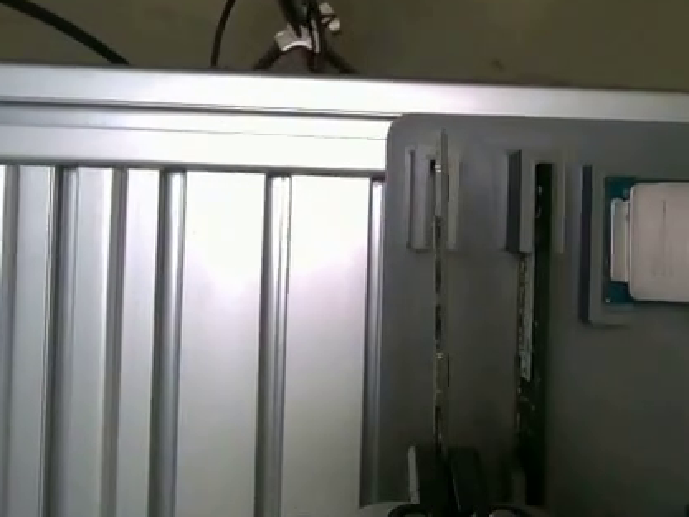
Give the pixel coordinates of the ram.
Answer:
(437, 316)

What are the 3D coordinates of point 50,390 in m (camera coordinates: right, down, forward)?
(-0.110, 0.049, 0.255)

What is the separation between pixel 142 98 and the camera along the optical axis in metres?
0.247

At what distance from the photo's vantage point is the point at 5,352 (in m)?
0.254

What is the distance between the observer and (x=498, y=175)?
23.4 cm

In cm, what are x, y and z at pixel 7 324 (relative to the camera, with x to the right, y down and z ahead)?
(-12.6, 2.4, 25.3)

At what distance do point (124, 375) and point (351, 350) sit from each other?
86 millimetres

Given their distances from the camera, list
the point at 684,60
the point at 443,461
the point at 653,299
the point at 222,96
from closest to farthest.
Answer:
the point at 443,461 < the point at 653,299 < the point at 222,96 < the point at 684,60

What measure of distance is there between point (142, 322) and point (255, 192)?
0.065 meters

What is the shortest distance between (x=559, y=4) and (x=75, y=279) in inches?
41.46

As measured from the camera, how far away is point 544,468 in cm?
22.5

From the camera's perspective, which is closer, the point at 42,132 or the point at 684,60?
the point at 42,132

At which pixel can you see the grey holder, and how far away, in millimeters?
[656,413], 238 millimeters

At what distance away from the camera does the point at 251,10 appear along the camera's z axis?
1.081 m

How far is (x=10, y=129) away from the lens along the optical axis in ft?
0.817

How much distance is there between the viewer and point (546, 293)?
217 millimetres

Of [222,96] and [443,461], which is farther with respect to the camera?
[222,96]

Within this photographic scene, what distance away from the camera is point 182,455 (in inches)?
9.98

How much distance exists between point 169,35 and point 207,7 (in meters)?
0.079
